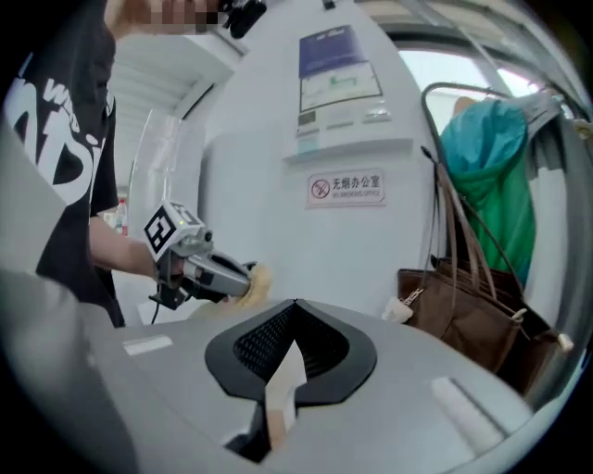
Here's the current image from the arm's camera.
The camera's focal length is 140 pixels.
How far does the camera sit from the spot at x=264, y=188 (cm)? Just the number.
56.4
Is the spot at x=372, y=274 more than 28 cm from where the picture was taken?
Yes.
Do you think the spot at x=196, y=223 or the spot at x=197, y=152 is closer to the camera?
spot at x=196, y=223
